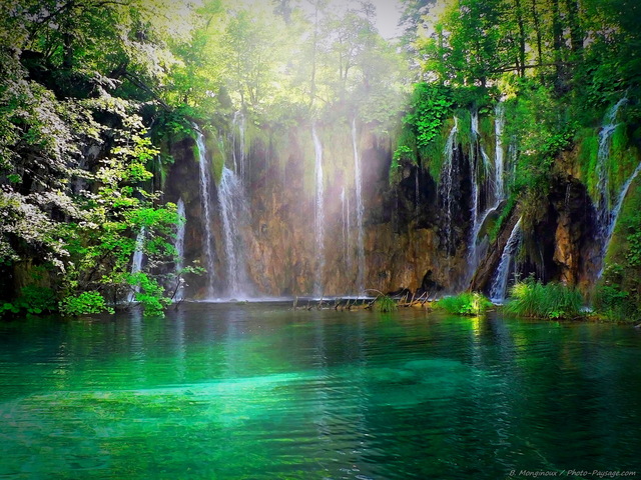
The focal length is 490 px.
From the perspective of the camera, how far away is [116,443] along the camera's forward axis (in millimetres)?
3973

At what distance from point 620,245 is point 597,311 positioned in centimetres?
180

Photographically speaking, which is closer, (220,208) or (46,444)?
(46,444)

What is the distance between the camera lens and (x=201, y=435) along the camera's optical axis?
418 centimetres

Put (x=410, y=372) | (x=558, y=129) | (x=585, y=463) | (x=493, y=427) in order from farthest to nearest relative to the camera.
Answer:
(x=558, y=129) → (x=410, y=372) → (x=493, y=427) → (x=585, y=463)

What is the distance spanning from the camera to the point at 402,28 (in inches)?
1171

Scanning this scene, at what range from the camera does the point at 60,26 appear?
10383mm

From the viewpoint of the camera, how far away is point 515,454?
12.1 ft

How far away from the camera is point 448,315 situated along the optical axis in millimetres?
14344

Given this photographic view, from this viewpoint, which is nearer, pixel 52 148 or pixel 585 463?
pixel 585 463

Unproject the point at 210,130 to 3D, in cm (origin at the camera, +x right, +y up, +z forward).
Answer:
(-517, 517, 2314)

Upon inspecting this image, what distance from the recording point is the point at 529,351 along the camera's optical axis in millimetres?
8062

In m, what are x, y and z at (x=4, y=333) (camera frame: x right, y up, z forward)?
(-6.42, -1.90, 9.97)

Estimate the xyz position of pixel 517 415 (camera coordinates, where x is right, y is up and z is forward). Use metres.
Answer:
(1.86, -1.66, 4.63)

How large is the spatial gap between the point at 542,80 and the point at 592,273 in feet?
33.6

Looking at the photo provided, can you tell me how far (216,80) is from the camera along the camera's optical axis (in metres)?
26.6

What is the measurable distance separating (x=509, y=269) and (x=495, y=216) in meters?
3.32

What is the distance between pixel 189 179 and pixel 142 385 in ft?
58.2

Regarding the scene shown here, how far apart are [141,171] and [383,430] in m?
9.11

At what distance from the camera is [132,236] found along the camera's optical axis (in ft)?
66.9

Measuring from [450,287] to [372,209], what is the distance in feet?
16.9

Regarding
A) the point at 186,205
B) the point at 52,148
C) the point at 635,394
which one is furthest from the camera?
the point at 186,205

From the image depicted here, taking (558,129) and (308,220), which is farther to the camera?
(308,220)
